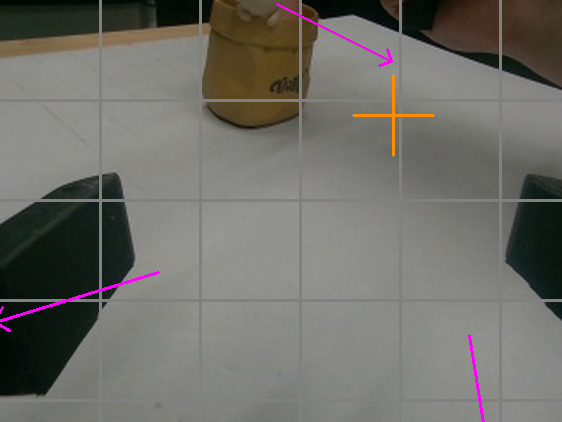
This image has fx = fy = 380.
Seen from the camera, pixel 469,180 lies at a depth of 0.275 meters.
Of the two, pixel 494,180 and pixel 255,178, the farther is pixel 494,180.
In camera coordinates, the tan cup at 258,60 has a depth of 0.259 meters.
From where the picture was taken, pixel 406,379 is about 0.148 meters away.
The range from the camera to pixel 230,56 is 0.263 meters.
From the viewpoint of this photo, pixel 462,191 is 0.262 meters away.
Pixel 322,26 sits 0.563 meters from the camera.
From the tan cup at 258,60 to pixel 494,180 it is 0.194 meters.
